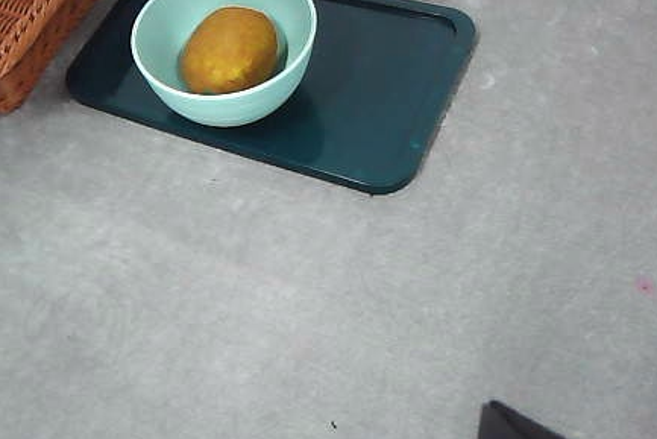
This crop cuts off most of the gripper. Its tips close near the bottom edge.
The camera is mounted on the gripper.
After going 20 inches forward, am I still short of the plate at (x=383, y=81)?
No
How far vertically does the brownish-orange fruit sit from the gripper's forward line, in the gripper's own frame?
Up: 1.6 inches
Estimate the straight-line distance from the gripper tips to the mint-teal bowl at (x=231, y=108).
12.7 inches
